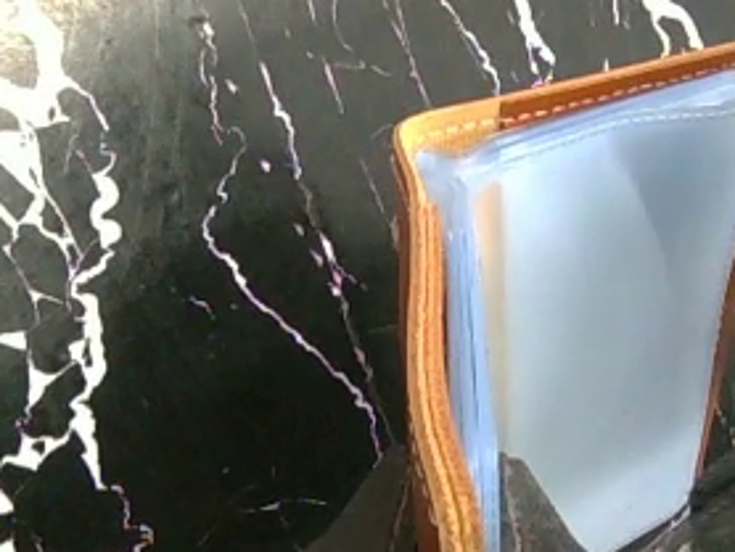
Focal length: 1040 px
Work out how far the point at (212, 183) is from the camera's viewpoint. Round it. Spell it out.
Eight inches.

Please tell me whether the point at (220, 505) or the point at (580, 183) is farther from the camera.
The point at (220, 505).

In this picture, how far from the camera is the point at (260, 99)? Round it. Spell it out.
Nine inches.

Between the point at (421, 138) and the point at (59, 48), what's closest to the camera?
The point at (421, 138).

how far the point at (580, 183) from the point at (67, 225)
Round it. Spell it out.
Four inches.

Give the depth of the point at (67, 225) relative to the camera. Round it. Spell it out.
Eight inches.

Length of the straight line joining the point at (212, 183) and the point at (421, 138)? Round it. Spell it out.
Three inches.

